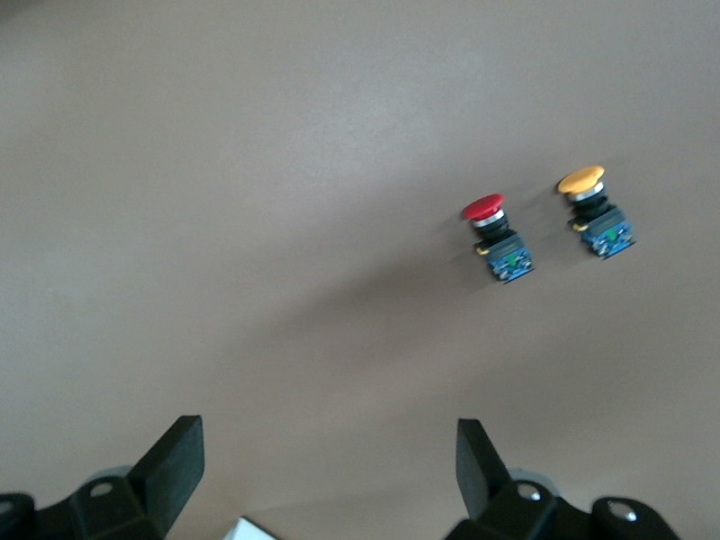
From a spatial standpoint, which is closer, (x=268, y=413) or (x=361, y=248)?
(x=361, y=248)

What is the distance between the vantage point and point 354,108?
402 mm

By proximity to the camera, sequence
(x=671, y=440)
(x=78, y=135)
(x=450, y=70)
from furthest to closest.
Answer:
(x=671, y=440), (x=78, y=135), (x=450, y=70)

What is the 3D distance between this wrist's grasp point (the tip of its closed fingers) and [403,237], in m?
0.285

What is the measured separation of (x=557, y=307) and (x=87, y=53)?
20.21 inches

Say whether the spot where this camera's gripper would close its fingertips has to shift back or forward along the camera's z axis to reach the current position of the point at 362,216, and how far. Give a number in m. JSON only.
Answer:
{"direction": "forward", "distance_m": 0.262}

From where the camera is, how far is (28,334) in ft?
1.551

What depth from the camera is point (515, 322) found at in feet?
1.458

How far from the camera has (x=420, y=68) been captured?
0.391 meters

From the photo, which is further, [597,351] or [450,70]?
[597,351]

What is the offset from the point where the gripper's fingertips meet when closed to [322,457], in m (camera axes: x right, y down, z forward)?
(-0.035, 0.151, 0.329)

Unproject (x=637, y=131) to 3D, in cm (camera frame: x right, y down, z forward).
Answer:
(25.2, -12.9, 39.6)

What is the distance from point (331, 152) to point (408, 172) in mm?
76

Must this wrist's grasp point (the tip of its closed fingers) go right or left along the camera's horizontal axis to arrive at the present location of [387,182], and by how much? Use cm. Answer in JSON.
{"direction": "right", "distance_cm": 3.4}

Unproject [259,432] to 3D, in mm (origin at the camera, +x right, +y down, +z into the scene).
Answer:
(-117, 181, 489)

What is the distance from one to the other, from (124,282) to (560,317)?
0.453m

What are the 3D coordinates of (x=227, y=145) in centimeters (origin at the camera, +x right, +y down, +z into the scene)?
(-12.9, -12.1, 41.5)

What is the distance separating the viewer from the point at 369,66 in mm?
393

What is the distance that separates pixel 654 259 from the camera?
0.423 meters

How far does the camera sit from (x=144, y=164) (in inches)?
16.64

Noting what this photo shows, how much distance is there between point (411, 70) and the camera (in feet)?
1.286

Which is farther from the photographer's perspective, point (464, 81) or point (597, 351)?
point (597, 351)

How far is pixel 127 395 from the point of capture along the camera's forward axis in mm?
485

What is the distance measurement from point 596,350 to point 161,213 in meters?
0.466

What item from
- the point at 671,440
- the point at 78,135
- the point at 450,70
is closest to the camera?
the point at 450,70

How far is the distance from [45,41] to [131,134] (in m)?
0.108

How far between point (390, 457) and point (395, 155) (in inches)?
12.91
